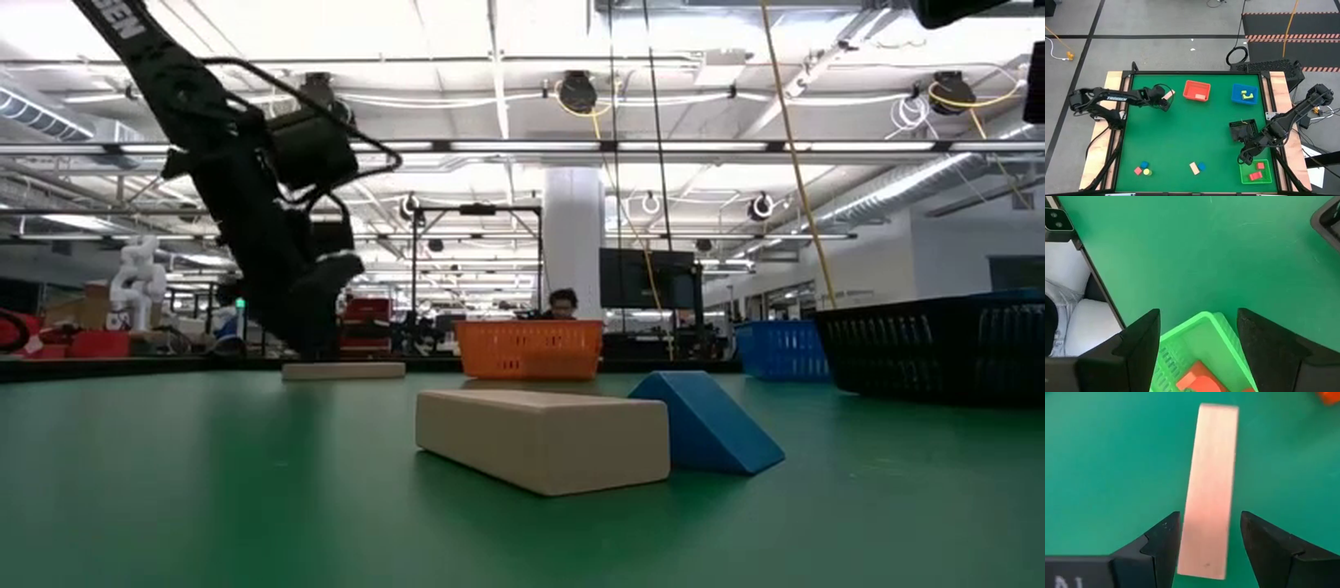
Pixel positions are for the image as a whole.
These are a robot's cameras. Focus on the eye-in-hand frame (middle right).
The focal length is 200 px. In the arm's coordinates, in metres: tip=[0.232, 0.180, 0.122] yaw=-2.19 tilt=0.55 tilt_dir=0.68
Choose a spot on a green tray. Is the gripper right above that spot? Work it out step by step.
Green tray: pixel (1190, 349)
Where the gripper would land: (1245, 280)
Gap right in the image ≈ -0.053 m
Gap up in the image ≈ -0.087 m
Image right, in the arm's axes = (cos(yaw), sin(yaw)) = (cos(-2.19), sin(-2.19)) = (-0.580, -0.814)
Image up, in the arm's axes = (-sin(yaw), cos(yaw)) = (0.814, -0.580)
Move = gap right · image right + gap up · image up = -0.053 · (-0.580, -0.814) + (-0.087) · (0.814, -0.580) = (-0.040, 0.094) m
Target = tip + move = (0.232, 0.180) + (-0.040, 0.094) = (0.192, 0.274) m
Distance to move = √((-0.040)² + 0.094²) = 0.102 m
Lined up (within 0.02 m)? 0.102 ≥ 0.02, so no
